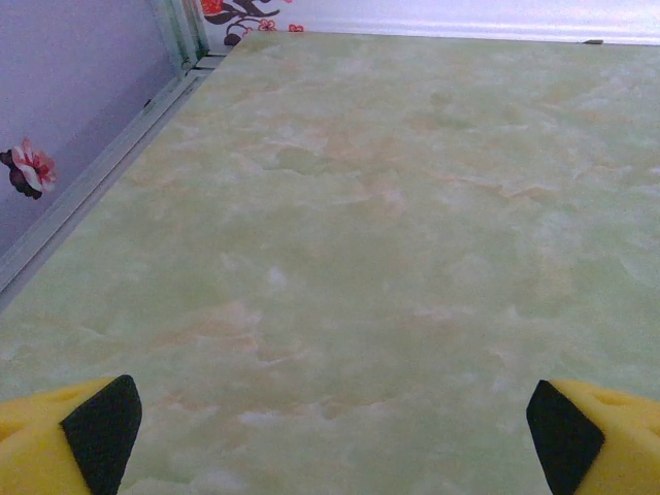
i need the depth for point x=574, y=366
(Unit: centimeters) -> Approximately 17.0 cm
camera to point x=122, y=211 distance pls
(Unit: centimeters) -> Approximately 25.0 cm
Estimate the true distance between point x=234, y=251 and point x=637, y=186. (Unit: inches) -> Approximately 9.5 in
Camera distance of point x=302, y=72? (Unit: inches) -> Approximately 14.2 in
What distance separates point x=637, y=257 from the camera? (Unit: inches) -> Approximately 8.1 in
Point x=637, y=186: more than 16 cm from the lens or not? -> Yes
